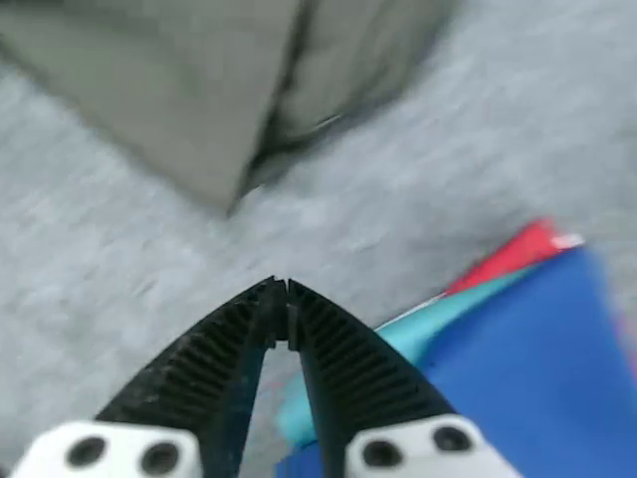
> I need to know which is nearer the camera, the spot at (x=472, y=454) or the red shirt seen at (x=513, y=254).
1. the red shirt seen at (x=513, y=254)
2. the spot at (x=472, y=454)
2. the spot at (x=472, y=454)
> How far is the spot at (x=386, y=83) to the teal shirt seen at (x=438, y=319)?
1. 9.6 cm
2. 2.2 cm
3. 1.0 cm
4. 4.5 cm
1. 9.6 cm
> Depth to the teal shirt seen at (x=438, y=319), please.
1. 8.7 cm
2. 18.2 cm
3. 38.0 cm
2. 18.2 cm
> Which sits closer to the camera, the spot at (x=413, y=426) or the spot at (x=415, y=42), in this frame?
1. the spot at (x=413, y=426)
2. the spot at (x=415, y=42)
1. the spot at (x=413, y=426)
> From where this photo was taken, how far away is the spot at (x=450, y=219)?
1. 20.0 cm
2. 9.6 cm
1. 20.0 cm
